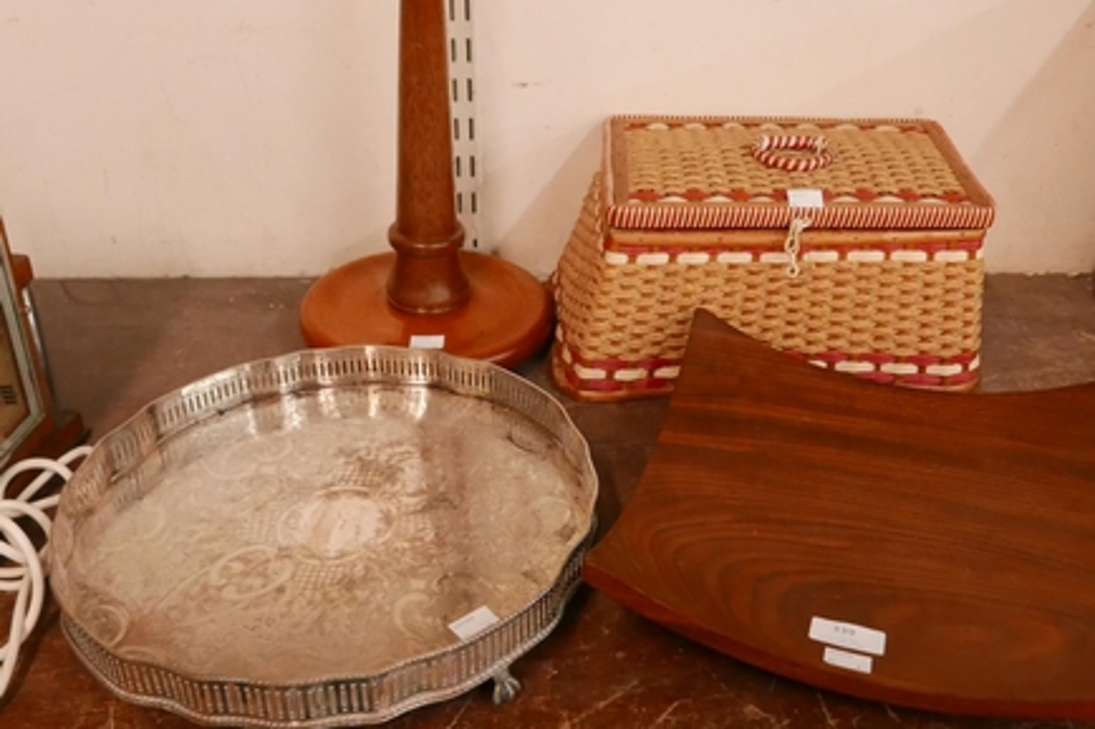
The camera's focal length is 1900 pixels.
The basket lid at (785, 177): how long? Answer in a sentence. Judging from the image, the basket lid at (785, 177) is about 0.24 m long.
The wicker sewing basket at (775, 248): how long? Answer in a sentence. The length of the wicker sewing basket at (775, 248) is about 0.27 m.
Tell me how far into the scene the table lamp at (427, 195) sits, measured from the camera. Answer in a sentence. The camera depth at the table lamp at (427, 195) is 1.22 m.
The table lamp at (427, 195) from the basket lid at (785, 177), distance? Reply in plain English. Straight-line distance, the table lamp at (427, 195) to the basket lid at (785, 177): 0.23 m.
